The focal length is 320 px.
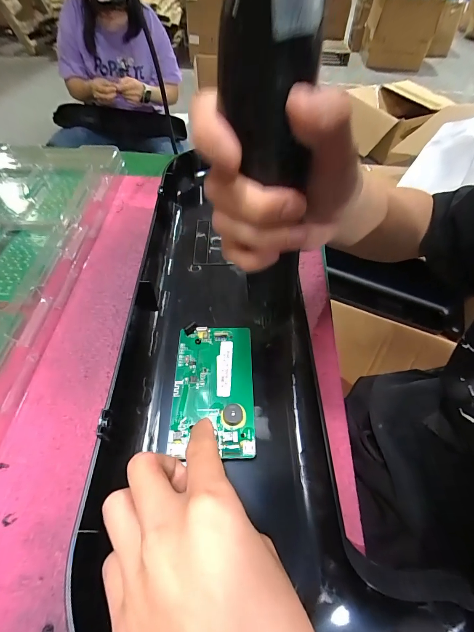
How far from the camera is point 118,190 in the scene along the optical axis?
0.413 metres

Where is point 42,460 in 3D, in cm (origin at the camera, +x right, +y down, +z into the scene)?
(-13.2, 9.9, 21.7)

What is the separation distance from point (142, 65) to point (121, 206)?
1.249 m

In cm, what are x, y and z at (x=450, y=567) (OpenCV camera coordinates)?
(19.8, 23.3, 29.6)

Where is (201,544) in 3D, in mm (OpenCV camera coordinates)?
(-14, 90, 126)

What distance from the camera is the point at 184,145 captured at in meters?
1.347

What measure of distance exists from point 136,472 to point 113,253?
0.817 feet

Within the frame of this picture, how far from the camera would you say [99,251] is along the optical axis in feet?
1.139

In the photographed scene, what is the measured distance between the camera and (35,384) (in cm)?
25.1

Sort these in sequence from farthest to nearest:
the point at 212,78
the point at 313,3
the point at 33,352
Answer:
the point at 212,78, the point at 33,352, the point at 313,3

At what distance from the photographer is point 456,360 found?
34.7 cm

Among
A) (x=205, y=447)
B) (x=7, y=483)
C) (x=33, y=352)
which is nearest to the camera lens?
(x=205, y=447)

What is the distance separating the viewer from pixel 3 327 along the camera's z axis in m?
0.272

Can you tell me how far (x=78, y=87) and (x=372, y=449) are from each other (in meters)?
1.650

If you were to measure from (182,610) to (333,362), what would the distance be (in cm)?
19.8

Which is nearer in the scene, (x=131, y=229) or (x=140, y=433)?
(x=140, y=433)

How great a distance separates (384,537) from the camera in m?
0.328

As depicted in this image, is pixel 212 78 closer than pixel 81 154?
No

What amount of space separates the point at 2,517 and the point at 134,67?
1585 millimetres

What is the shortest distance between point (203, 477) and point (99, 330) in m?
0.181

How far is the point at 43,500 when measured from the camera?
203 millimetres

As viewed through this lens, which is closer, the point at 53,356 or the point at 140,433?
the point at 140,433

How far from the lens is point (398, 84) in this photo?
6.815ft
